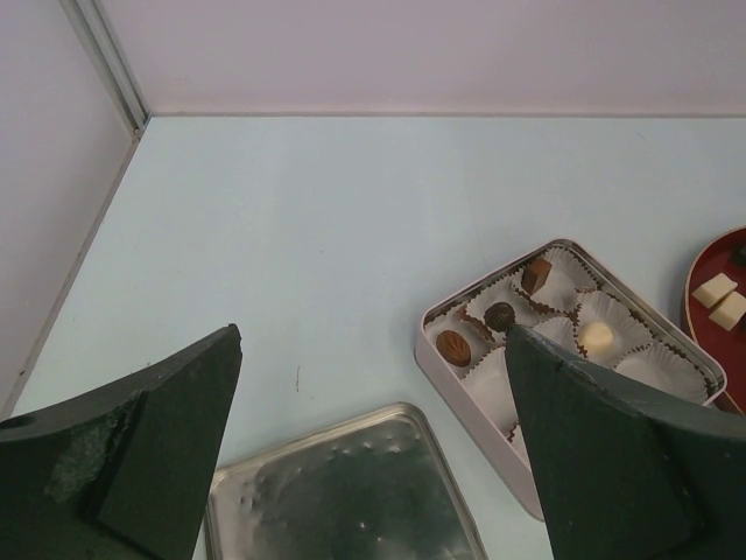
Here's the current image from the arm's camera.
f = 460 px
Prompt: Facing the lens head-on, would the dark brown chocolate at (501, 315) be off to your left or right?
A. right
B. left
Response: B

Prompt: Would the red plate at (726, 347) get closer to the centre if the camera's view shifted right?
A. no
B. yes
Response: B

